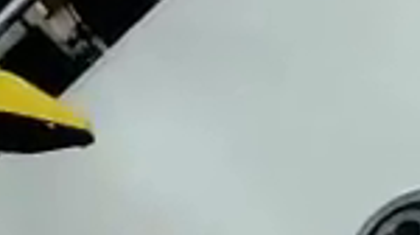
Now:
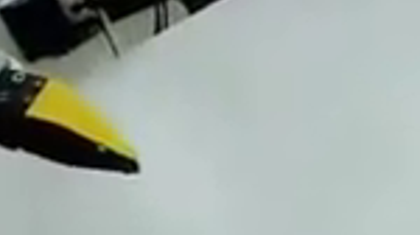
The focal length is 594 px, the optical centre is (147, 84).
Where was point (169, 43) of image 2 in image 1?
[140, 31]
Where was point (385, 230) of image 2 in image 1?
[348, 127]
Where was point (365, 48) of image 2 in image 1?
out of view
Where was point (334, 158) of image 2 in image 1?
[295, 81]
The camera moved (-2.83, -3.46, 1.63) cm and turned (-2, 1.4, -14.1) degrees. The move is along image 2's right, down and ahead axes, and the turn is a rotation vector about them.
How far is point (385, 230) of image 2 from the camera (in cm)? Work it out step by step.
Match in image 1: (348, 127)
Lens distortion: too large to triangulate
Depth ≈ 24.9 cm
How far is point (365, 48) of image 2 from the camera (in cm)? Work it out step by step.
Match in image 1: out of view, so can't triangulate
Depth ≈ 41.6 cm
